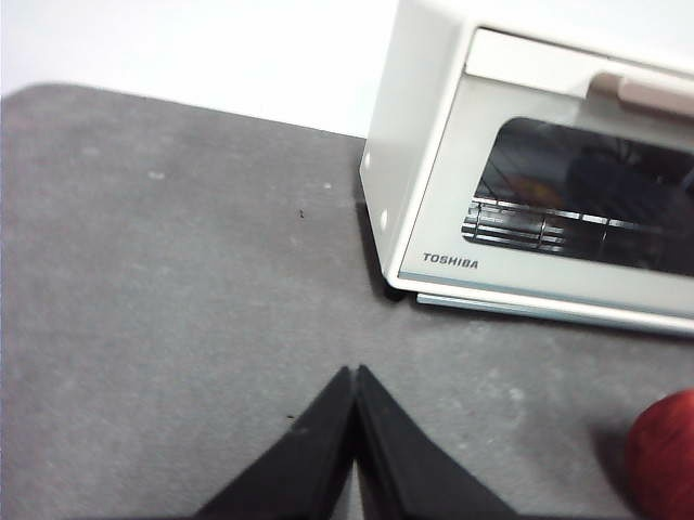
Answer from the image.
The 3D distance between point (45, 496) and point (483, 412) comes to 231 millimetres.
The distance from the camera to point (235, 86) is 675 millimetres.
From where the picture was taken, point (483, 412) is about 305 millimetres away.
From the look of it, point (71, 353) is 272 millimetres from the camera.
From the look of it, point (408, 34) is 385 millimetres from the camera.
Comparing point (120, 17) with point (603, 60), the nearer to the camera is point (603, 60).
Point (45, 496) sits 206 millimetres from the camera.
From point (408, 34) to point (71, 353) it is 322 millimetres.
